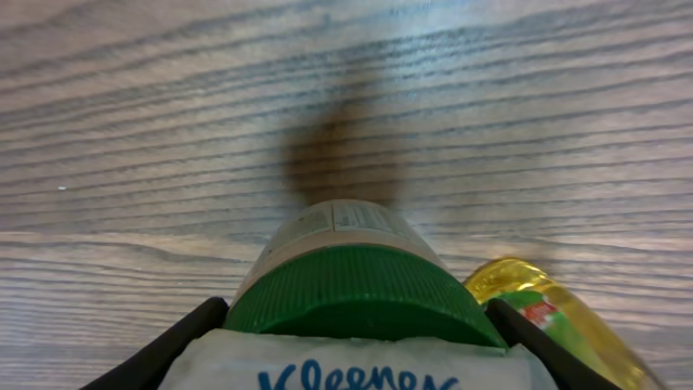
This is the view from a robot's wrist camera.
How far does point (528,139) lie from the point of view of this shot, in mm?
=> 160mm.
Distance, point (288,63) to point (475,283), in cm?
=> Close to 14.0cm.
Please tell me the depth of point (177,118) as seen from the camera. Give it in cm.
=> Roughly 16.3cm from the viewpoint.
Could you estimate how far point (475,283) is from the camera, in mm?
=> The camera is 179mm from point (475,283).
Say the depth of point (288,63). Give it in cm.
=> It's roughly 15.4cm from the lens.
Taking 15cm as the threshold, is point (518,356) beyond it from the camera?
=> no
